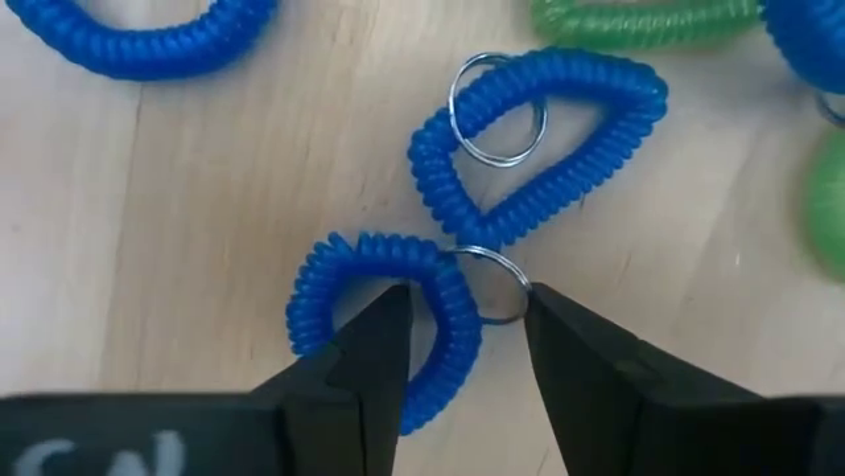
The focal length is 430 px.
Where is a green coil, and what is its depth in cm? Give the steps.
Pixel: (681, 21)
Opposite edges: (534, 25), (753, 25)
Size in the image = 753 - 534 = 219 px
True size ≈ 4.5 cm
Distance = focal length · true size / size in the image = 430 · 4.5 / 219 = 8.8 cm
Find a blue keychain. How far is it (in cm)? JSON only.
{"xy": [605, 79], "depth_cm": 8.7}
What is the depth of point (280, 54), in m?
0.089
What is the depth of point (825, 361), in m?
0.108
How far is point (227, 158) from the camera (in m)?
0.094
